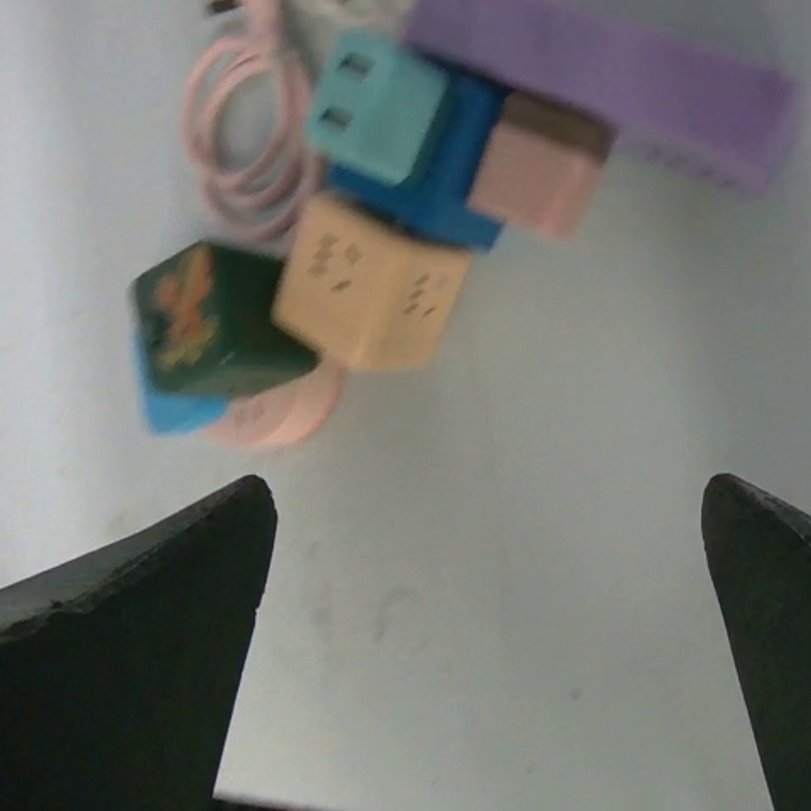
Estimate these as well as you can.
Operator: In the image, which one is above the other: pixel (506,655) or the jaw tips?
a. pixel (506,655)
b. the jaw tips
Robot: b
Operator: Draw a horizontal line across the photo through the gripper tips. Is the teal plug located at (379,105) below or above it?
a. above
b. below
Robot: a
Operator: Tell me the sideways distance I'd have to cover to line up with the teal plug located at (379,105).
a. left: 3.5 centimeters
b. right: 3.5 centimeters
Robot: a
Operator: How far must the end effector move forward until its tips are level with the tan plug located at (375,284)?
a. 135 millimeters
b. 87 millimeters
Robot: a
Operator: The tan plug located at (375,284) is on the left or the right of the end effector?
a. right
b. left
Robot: b
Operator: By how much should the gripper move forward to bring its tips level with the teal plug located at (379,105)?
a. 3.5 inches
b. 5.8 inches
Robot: b
